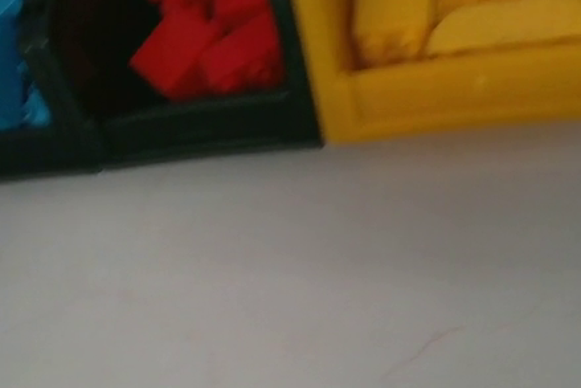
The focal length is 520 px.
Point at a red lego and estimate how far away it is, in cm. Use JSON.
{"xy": [167, 60], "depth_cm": 25.6}
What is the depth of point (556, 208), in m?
0.215
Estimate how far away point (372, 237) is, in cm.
24.0
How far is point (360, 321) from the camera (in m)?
0.234
